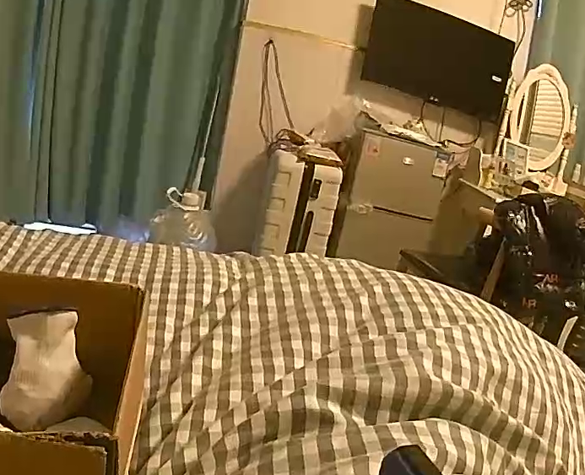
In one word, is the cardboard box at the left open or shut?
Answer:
Open
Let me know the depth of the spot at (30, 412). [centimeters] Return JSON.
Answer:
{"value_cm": 33}
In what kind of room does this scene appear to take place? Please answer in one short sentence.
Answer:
The scene appears to take place in a bedroom.
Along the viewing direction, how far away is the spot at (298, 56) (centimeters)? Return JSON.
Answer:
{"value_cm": 234}
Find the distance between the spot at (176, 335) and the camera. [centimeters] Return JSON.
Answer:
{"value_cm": 50}
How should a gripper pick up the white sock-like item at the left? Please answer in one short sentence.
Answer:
The gripper should descend from above, pinch the soft fabric gently and lift it clear of the surrounding cardboard sides.
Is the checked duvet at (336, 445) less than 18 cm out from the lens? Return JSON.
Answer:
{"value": false}
